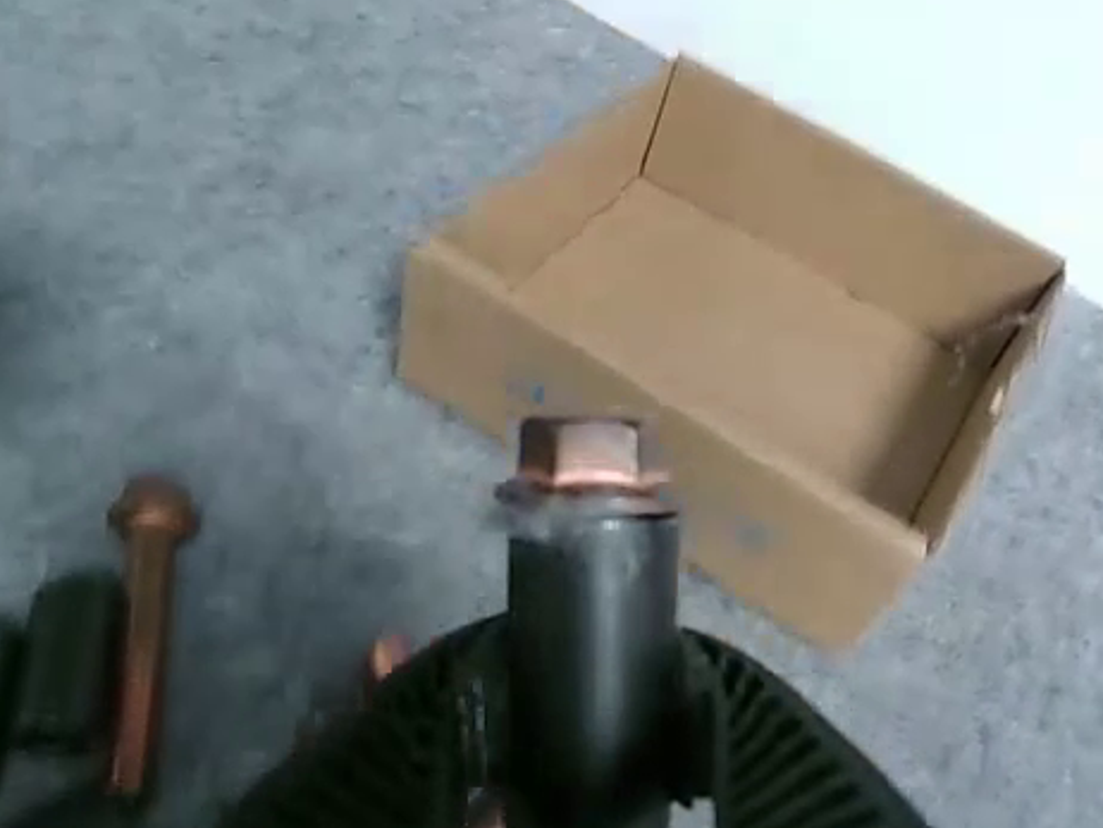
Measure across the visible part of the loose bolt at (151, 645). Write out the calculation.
Actual size ~ 7.3 cm
Opposite edges: (150, 786), (153, 476)
Apparent size = sqrt((153 - 150)**2 + (786 - 476)**2) = 310 px
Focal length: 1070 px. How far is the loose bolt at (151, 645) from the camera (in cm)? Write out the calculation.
Distance from the camera = focal length * actual size / apparent size = 1070 * 7.3 / 310 = 25.2 cm
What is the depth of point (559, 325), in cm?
27.4
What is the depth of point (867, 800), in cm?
9.8
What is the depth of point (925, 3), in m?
0.418
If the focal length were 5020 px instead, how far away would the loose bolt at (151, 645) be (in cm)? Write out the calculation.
Distance from the camera = focal length * actual size / apparent size = 5020 * 7.3 / 310 = 118.2 cm
